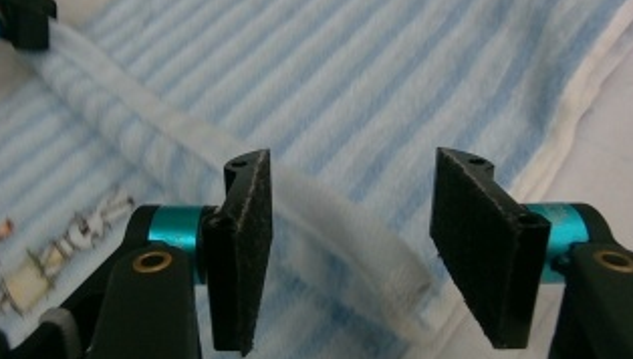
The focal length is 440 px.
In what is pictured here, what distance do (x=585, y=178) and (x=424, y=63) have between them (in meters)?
0.08

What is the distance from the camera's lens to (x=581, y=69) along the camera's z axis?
0.537ft

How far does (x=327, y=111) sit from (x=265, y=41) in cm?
6.4

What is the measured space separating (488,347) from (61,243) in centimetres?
16.0

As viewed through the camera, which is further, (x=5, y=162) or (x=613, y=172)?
(x=5, y=162)

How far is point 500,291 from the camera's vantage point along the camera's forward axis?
0.240 feet

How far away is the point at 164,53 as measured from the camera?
0.23 meters

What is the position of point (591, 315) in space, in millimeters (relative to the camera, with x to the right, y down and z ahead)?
(37, 18, 60)

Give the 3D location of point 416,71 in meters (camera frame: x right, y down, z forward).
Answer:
(0.043, -0.046, 0.188)

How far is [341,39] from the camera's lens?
209 millimetres

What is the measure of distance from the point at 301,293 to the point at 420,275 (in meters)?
0.04

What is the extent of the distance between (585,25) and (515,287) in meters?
0.15

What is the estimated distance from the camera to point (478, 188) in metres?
0.08

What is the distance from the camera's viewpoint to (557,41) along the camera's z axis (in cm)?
17.6

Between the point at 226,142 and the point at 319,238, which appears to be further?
the point at 226,142

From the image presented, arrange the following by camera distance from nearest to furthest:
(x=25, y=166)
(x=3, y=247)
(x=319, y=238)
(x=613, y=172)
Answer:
(x=319, y=238) < (x=613, y=172) < (x=3, y=247) < (x=25, y=166)

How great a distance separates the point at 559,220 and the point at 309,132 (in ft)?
0.38

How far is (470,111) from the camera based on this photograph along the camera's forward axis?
0.557 feet

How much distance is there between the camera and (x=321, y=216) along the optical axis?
119mm

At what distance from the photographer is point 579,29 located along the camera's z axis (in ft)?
0.57

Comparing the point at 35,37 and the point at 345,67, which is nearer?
the point at 345,67

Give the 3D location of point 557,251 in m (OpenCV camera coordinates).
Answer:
(0.041, 0.012, 0.075)

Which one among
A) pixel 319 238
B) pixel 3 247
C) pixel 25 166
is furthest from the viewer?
pixel 25 166
